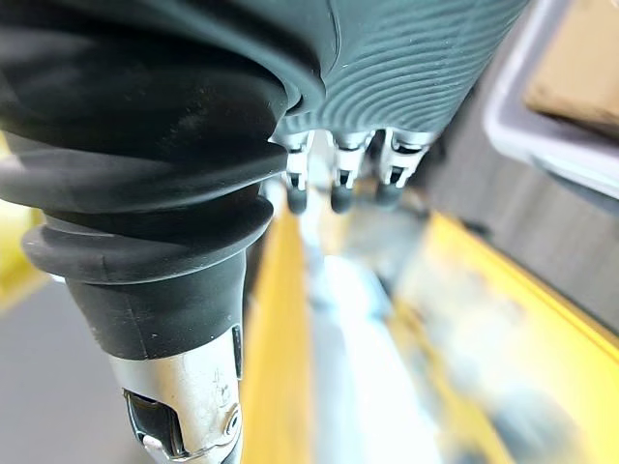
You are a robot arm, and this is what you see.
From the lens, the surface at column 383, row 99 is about 79 millimeters away.
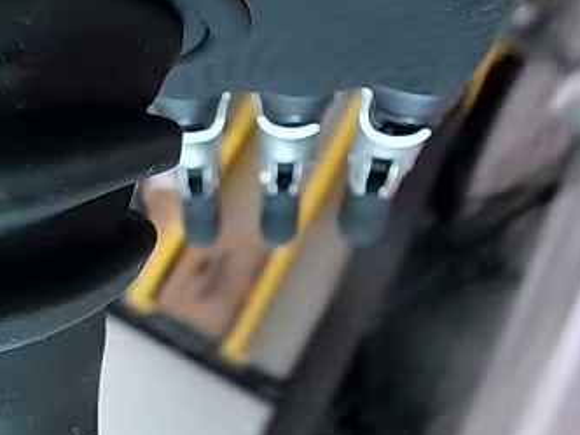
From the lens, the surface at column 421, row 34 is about 78 millimeters away.
